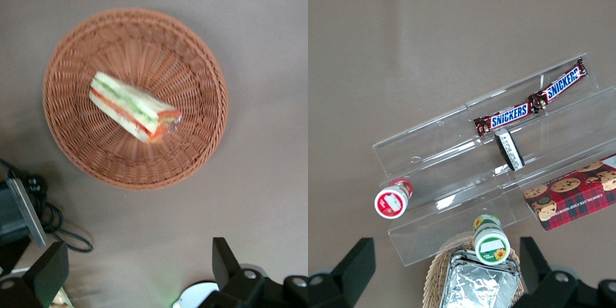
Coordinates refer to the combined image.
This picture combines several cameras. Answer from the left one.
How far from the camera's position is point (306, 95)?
16.85 inches

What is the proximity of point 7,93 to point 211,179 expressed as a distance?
15.93 inches

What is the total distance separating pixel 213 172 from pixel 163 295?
38.9cm

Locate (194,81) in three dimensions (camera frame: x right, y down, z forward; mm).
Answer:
(69, -122, 418)

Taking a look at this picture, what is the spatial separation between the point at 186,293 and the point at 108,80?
1.848 ft

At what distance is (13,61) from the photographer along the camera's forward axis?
0.426m

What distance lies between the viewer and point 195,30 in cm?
39.5

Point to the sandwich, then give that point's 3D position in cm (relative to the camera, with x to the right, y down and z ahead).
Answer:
(134, 107), at (-2.8, -7.1, 38.8)

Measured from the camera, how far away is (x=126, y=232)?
570 mm

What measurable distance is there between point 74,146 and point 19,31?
19.5cm

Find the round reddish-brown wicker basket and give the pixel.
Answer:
[96,161]

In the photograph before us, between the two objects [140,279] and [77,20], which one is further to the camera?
[140,279]

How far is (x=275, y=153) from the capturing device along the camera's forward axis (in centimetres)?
47.8

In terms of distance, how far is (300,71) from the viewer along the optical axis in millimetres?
412

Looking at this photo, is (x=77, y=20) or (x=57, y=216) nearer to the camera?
(x=77, y=20)

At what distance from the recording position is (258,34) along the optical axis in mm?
392

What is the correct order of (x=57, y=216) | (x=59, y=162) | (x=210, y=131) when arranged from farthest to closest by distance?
(x=57, y=216) > (x=59, y=162) > (x=210, y=131)

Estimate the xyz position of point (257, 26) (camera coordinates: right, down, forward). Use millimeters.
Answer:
(165, -205, 388)

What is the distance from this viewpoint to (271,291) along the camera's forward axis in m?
0.096
